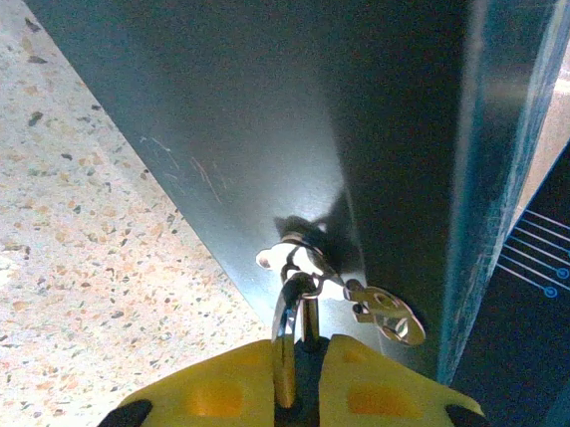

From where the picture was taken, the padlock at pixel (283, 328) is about 8.0 centimeters away.
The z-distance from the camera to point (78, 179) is 11.4 centimeters.
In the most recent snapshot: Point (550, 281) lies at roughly 62.6 centimeters from the camera.
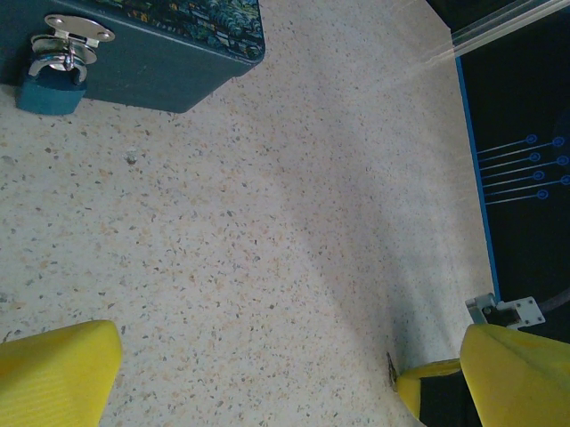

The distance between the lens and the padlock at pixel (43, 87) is 15.1 centimeters.
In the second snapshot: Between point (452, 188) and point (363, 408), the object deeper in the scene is point (452, 188).
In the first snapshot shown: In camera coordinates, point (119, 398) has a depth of 16.7 centimeters.
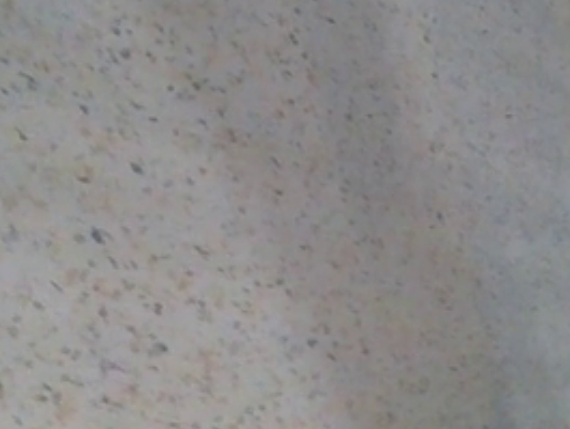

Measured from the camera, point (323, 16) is 33.8 centimeters away.
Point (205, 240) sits 26.9 centimeters from the camera.
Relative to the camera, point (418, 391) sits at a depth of 34.6 centimeters.
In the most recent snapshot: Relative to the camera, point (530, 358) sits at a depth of 42.7 centimeters.
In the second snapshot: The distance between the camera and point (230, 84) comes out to 26.2 centimeters.
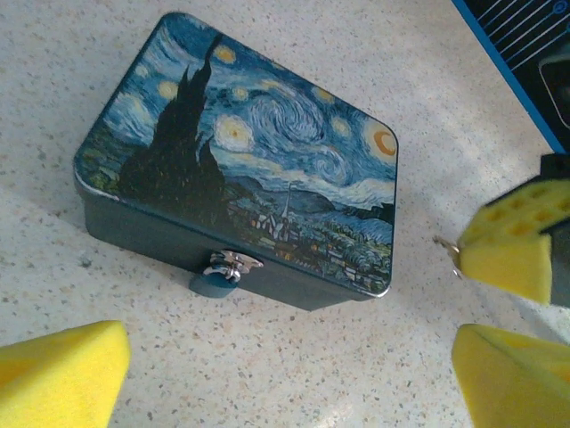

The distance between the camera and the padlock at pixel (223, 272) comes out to 18.7 centimeters.
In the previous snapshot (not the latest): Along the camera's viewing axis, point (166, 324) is 25.0 centimeters out.
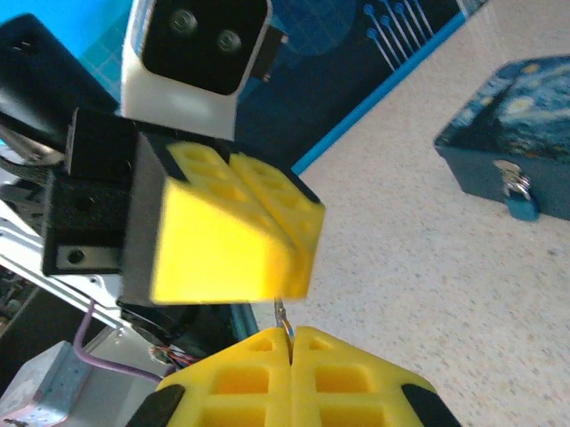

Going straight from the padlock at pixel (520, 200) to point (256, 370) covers 32.4 centimeters.
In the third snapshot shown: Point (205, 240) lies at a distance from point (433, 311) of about 13.6 centimeters.
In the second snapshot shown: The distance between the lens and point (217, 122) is 24.7 centimeters.
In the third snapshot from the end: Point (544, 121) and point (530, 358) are 14.5 centimeters apart.
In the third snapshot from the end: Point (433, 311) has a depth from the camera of 36.4 centimeters.
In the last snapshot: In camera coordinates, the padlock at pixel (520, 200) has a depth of 30.9 centimeters.
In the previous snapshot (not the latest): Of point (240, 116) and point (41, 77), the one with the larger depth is point (41, 77).
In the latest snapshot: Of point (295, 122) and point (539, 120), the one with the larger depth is point (295, 122).
